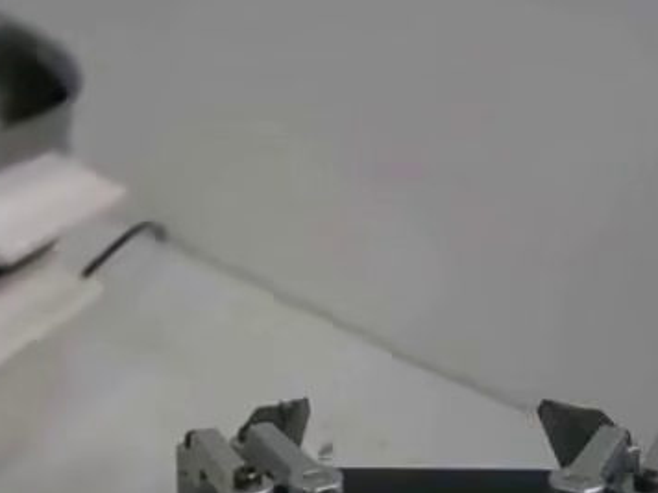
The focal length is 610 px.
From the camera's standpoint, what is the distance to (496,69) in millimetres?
453

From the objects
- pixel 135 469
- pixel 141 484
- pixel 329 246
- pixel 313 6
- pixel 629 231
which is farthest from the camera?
pixel 329 246

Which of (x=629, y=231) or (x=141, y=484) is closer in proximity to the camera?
(x=141, y=484)

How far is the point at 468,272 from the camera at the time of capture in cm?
51.7

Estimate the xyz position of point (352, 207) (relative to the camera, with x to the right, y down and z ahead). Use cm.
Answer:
(2.3, -3.5, 55.6)

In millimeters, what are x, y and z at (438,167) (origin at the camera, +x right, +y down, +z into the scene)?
(93, -66, 501)

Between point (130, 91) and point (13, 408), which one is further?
point (130, 91)

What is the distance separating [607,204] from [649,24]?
0.127 metres

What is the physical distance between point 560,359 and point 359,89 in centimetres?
28.8

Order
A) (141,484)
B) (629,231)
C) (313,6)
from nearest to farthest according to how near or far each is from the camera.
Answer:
(141,484)
(629,231)
(313,6)

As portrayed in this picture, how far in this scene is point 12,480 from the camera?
1.166 ft

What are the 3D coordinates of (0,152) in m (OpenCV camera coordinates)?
(-0.120, -0.035, 0.240)

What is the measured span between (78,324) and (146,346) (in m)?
0.051

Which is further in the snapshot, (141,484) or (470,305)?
(470,305)

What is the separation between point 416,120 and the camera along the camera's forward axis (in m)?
0.499

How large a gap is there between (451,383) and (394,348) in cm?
6.1

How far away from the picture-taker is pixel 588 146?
434 millimetres

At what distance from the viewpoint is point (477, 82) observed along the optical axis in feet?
1.522

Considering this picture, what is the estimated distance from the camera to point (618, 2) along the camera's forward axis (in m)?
0.396

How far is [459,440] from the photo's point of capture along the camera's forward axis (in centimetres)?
48.2

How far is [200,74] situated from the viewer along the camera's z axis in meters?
0.594

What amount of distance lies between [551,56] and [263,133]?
0.270 metres

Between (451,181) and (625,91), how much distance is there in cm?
15.0
